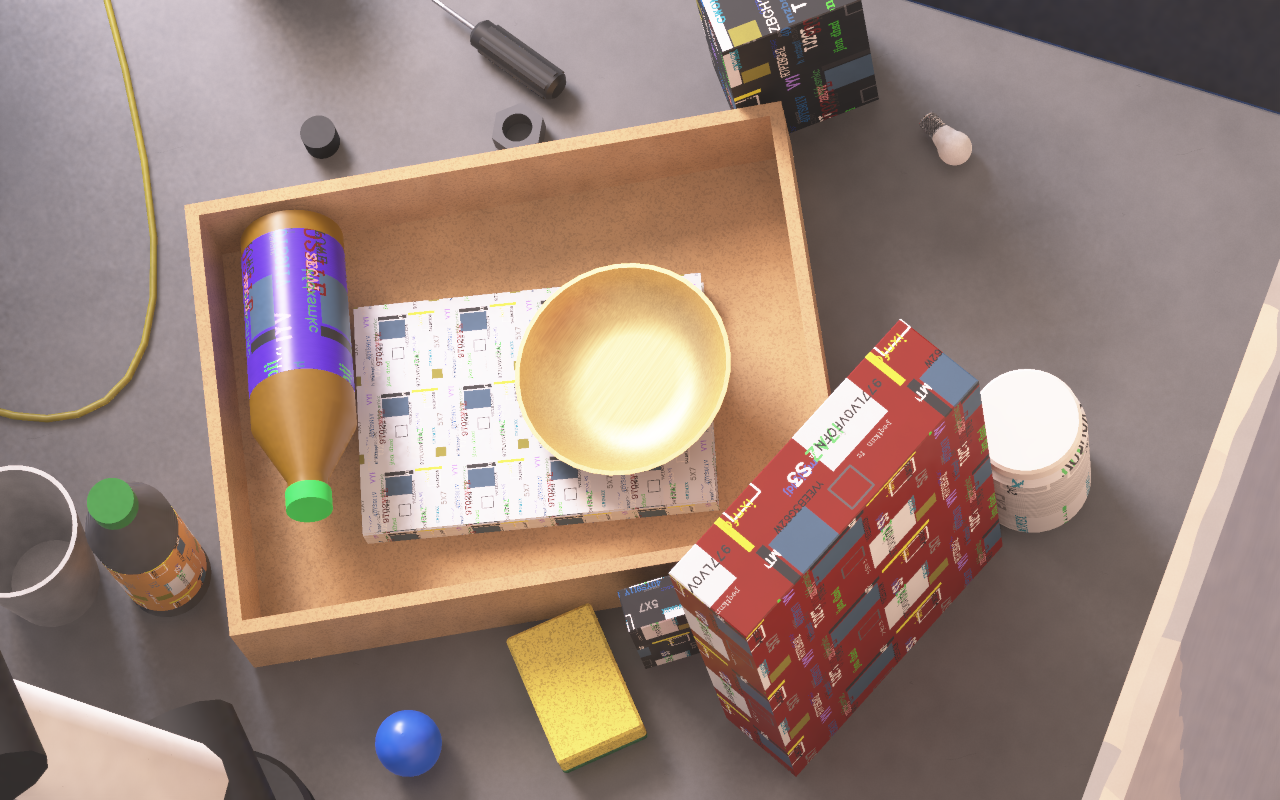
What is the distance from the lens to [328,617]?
2.71 meters

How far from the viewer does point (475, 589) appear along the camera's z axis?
2.70m

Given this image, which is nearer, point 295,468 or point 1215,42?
point 295,468

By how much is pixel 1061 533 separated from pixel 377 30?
59.2 cm

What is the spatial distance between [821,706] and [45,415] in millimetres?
580

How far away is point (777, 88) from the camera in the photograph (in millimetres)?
2784

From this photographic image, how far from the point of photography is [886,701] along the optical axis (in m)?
2.72

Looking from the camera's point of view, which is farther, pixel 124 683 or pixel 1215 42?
pixel 1215 42

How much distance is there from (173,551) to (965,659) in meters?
0.51

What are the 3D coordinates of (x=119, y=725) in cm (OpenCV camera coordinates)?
(-30.1, 18.8, 246.3)

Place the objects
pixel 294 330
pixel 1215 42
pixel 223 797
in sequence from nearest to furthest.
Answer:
pixel 223 797 → pixel 294 330 → pixel 1215 42

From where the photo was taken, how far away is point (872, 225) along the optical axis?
2828mm

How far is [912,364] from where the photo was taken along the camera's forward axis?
8.040 feet

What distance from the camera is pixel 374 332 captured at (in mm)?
2823

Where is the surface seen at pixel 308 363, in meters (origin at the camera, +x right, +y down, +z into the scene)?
(-0.213, -0.023, 2.740)

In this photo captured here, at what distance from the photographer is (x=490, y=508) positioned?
9.094 ft

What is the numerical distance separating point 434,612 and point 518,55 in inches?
15.88
